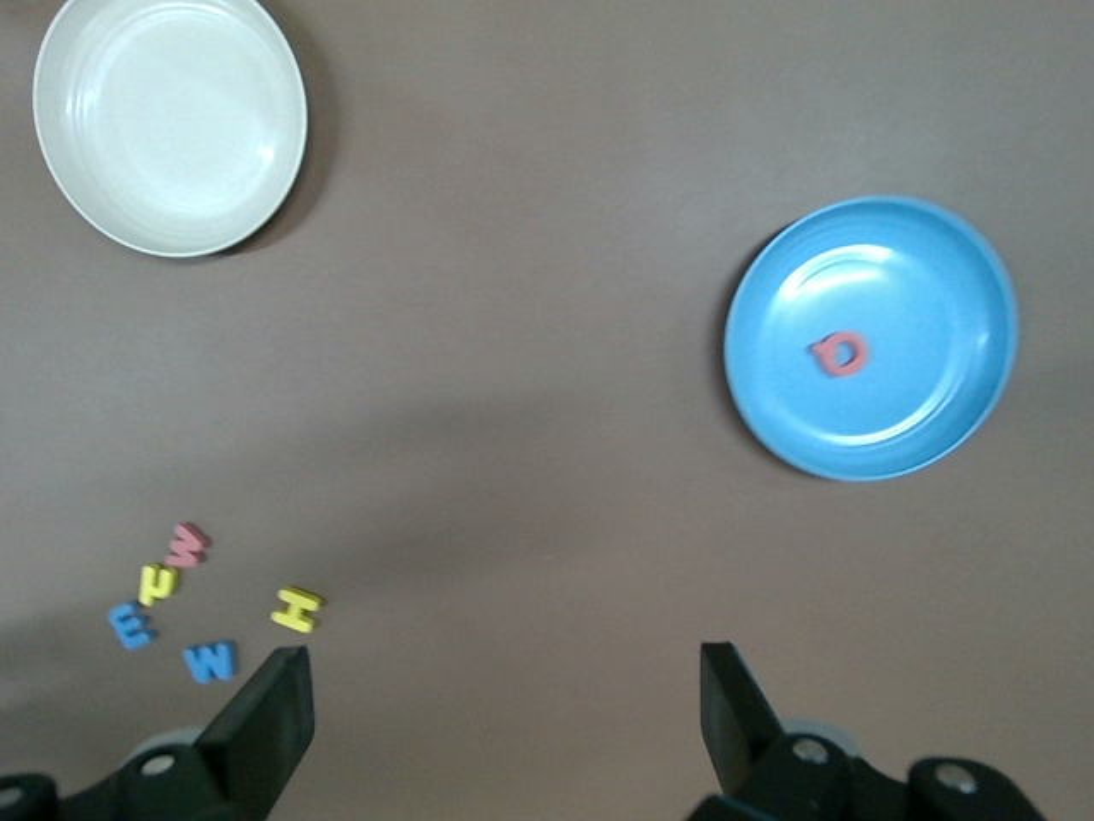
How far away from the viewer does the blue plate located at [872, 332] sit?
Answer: 18.7 in
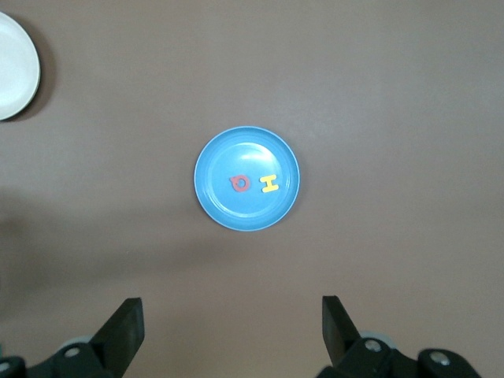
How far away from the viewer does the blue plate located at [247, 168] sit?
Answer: 23.1 in
